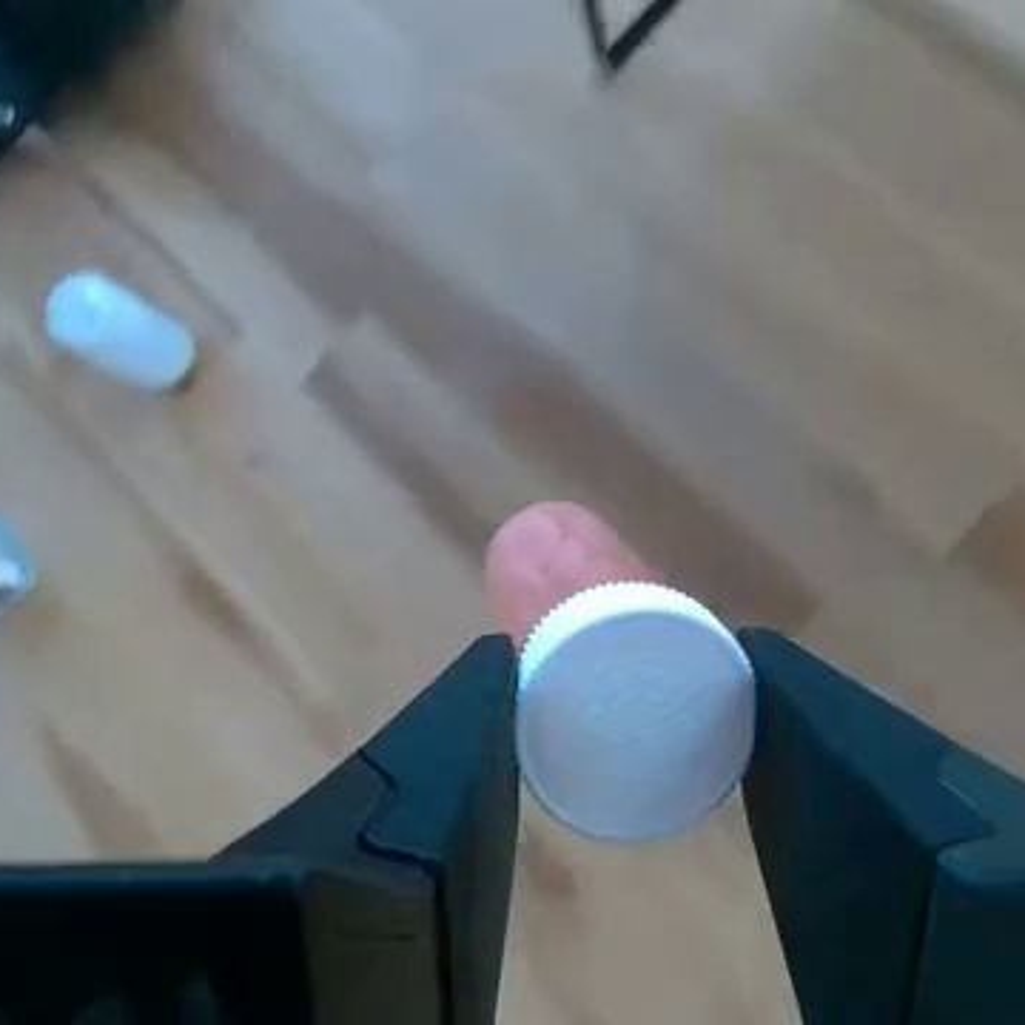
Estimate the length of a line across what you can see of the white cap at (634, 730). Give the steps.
True size ≈ 2.6 cm
Edge pixels: (634, 585), (634, 841)
Size in the image = 841 − 585 = 256 px
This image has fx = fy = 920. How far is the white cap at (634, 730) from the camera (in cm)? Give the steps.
Depth = focal length × true size / size in the image = 920 × 2.6 / 256 = 9.3 cm
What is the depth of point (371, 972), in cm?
4.5
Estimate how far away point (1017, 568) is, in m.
0.338
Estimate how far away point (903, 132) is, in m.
0.371
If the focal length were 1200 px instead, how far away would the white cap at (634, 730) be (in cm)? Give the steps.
Depth = focal length × true size / size in the image = 1200 × 2.6 / 256 = 12.2 cm
